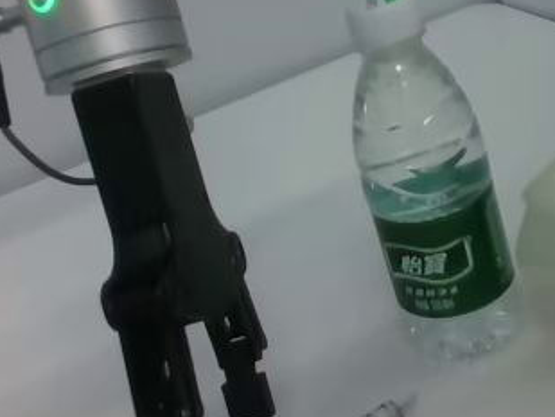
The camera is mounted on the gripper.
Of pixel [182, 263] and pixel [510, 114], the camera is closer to pixel [182, 263].
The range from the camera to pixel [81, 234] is 30.4 inches.
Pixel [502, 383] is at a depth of 19.4 inches.
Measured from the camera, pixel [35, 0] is 15.2 inches away.
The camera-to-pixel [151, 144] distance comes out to 15.4 inches.
